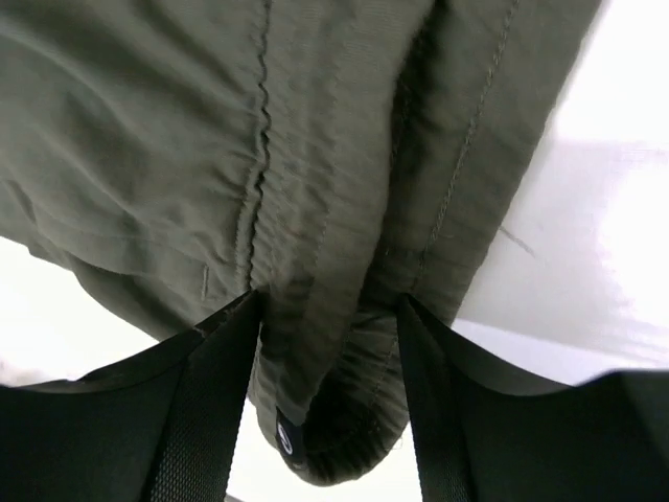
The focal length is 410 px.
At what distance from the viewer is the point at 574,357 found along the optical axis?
136 mm

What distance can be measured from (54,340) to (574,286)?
35.2 cm

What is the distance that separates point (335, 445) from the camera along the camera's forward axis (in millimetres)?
148

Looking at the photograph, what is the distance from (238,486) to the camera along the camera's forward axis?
11.53 inches

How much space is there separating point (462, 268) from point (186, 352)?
0.277 ft

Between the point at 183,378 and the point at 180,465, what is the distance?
0.017 m

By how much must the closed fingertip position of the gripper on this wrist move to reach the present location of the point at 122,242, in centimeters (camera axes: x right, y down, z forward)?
(-8.6, -2.2, 2.0)

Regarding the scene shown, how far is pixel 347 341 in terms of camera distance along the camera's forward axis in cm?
14.4

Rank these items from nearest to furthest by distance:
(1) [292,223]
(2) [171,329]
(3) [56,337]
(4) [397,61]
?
(4) [397,61] < (1) [292,223] < (2) [171,329] < (3) [56,337]

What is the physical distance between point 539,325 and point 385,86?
9.2cm

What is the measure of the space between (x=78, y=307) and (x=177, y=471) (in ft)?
0.780

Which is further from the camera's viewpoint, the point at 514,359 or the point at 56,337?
the point at 56,337

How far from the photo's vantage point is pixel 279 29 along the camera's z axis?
0.368 feet

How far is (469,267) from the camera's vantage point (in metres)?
0.130

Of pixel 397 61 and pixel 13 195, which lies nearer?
pixel 397 61

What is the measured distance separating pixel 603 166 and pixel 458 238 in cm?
4.3

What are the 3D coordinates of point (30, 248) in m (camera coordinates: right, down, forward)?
(-0.181, 0.000, 0.234)

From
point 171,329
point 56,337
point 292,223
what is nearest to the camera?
point 292,223

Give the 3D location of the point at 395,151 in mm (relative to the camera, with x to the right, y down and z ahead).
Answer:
(15, -28, 121)

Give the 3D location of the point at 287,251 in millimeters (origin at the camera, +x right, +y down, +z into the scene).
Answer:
(-18, 1, 131)

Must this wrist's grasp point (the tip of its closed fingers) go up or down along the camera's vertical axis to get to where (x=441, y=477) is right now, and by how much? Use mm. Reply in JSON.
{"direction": "down", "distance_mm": 28}

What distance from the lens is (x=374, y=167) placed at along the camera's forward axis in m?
0.114

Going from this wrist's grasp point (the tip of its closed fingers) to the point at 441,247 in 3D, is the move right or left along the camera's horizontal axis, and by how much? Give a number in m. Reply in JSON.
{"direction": "right", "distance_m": 0.036}

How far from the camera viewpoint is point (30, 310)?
304 mm

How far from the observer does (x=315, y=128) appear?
116 millimetres

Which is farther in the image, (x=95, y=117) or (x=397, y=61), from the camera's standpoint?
(x=95, y=117)

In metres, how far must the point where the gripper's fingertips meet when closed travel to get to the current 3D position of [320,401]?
0.038
